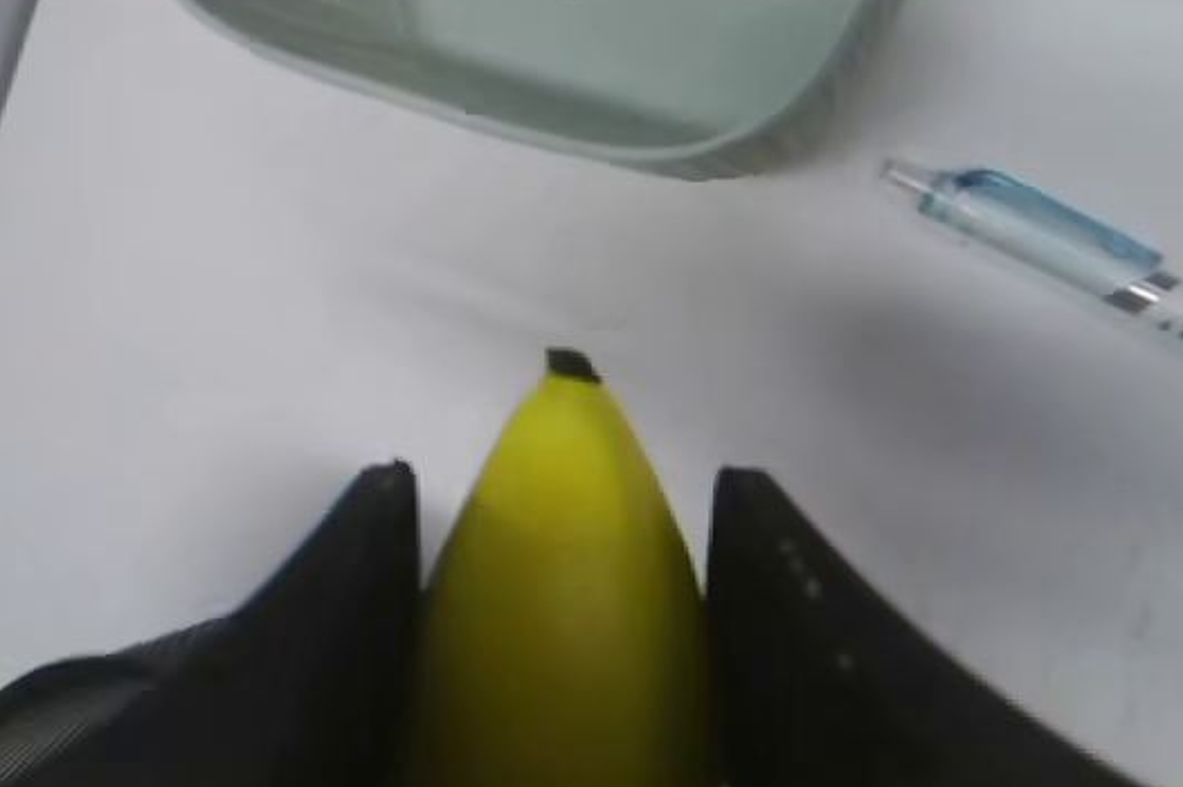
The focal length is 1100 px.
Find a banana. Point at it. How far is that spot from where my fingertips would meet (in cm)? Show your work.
Where the fingertips would meet: pixel (563, 581), depth ≈ 12.0 cm
Banana: pixel (561, 709), depth ≈ 10.0 cm
Ahead = object depth - fingertip depth = 10.0 - 12.0 = -2.0 cm
Right of the fingertips ≈ -0.1 cm
Down from the fingertips ≈ 0.5 cm
Distance = √(ahead² + right² + down²) = √((-2.0)² + (-0.1)² + 0.5²) = 2.1 cm
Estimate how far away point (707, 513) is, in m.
0.263
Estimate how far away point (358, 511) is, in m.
0.106
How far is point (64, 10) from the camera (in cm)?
33.6
